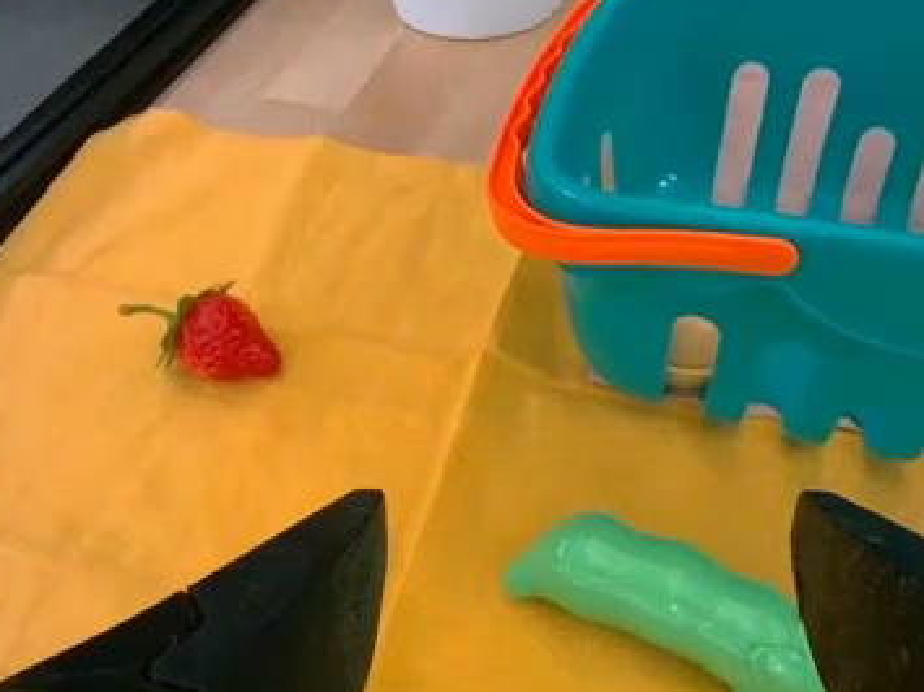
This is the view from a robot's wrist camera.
Could you tell me how far to the left or right the small strawberry at (214, 334) is from the fingers? 11.2 cm to the left
What's the distance from the claw tips to the green pod at (667, 615)? 11.5 cm
Would moving the gripper 40 cm in its pointing direction leave it still before the small strawberry at (214, 334)? True or false? false
